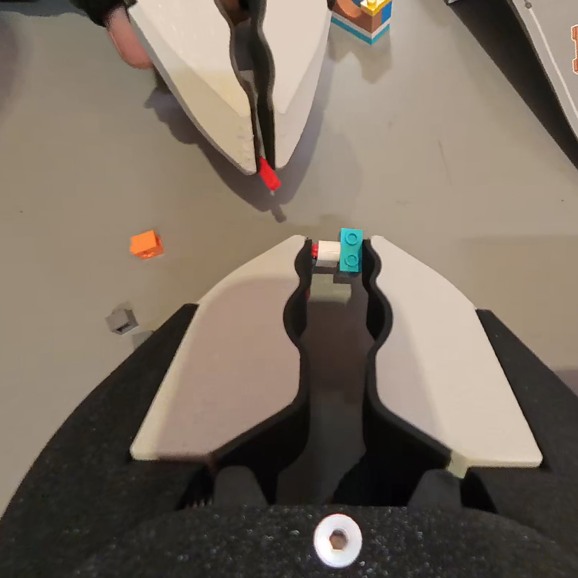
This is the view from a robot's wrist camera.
**At what distance from the camera does the orange brick at pixel (146, 244) appear, in centimeters?**
17.6

**The spot at (202, 420) or the spot at (469, 538), farther from camera?**
spot at (202, 420)

**I wonder if the spot at (251, 329) is further away from the camera than the spot at (75, 171). (Y/N)**
N

**From the spot at (469, 538), how far is the orange brick at pixel (146, 244), in centimeters?**
15.9

**Tell me how far it is between the spot at (202, 420) and the spot at (75, 171). Report lengths in centimeters.**
17.7

**Camera-wise, the spot at (438, 212) or the spot at (391, 485), which is closer?**
spot at (391, 485)

**Is the spot at (15, 453) more than 29 centimetres from where the picture was taken? (Y/N)**
N

**how far is the spot at (251, 329) from the spot at (438, 212) in real life
Report lengths in centimeters.**
11.7

